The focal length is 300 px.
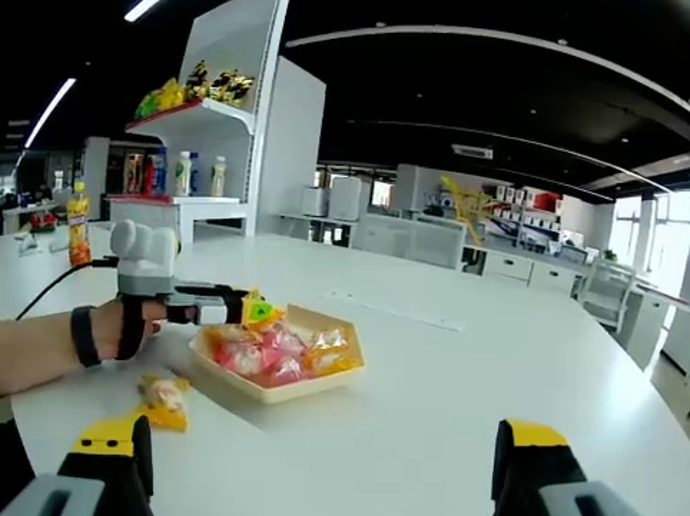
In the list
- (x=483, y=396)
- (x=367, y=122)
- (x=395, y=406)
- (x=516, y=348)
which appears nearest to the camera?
(x=395, y=406)

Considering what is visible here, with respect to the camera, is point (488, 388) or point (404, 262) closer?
point (488, 388)

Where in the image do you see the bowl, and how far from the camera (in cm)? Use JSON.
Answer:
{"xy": [279, 382], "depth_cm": 25.7}

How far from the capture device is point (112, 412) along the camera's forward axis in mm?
189

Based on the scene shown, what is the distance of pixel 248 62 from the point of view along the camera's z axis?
1125 mm

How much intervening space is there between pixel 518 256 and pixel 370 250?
1.49 metres

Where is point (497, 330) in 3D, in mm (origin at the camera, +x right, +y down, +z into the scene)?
(306, 139, 534)

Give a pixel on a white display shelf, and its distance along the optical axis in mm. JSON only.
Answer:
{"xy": [226, 122], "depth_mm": 1097}

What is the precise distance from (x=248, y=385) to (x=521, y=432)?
0.763 ft

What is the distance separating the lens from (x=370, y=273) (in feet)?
2.86

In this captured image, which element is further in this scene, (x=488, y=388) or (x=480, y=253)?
(x=480, y=253)

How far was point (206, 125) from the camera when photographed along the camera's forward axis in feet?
3.68

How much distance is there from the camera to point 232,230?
1.39 metres

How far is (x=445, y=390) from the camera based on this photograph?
32.5 centimetres

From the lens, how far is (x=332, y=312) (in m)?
0.54

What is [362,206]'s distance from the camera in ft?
9.00

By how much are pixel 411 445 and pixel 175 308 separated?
26.5 centimetres

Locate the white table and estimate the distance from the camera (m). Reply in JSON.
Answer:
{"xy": [395, 435], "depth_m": 0.244}

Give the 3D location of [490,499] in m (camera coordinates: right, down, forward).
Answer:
(0.123, 0.189, 0.162)

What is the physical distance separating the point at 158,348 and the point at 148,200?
34.23 inches
